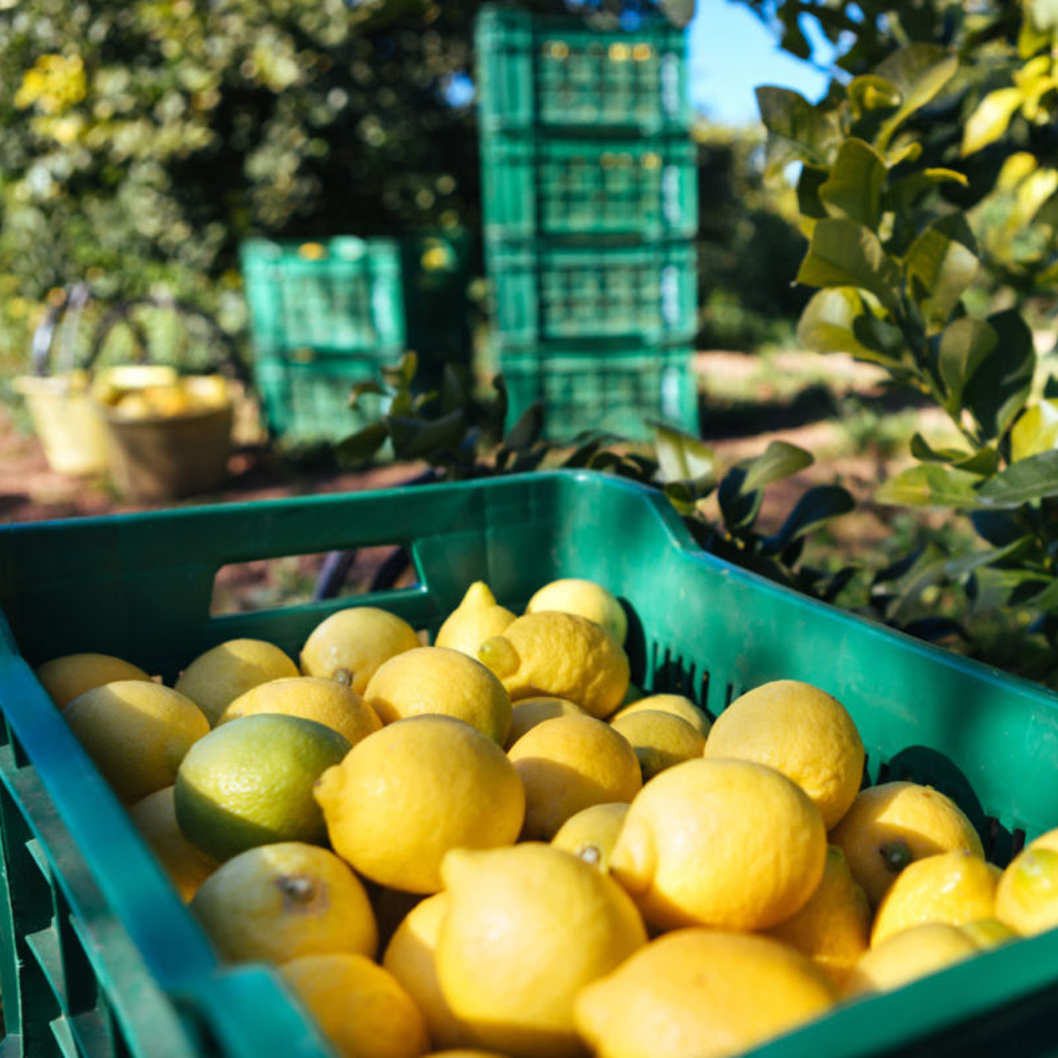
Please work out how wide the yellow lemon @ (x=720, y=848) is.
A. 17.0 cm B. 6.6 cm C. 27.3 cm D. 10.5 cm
B.
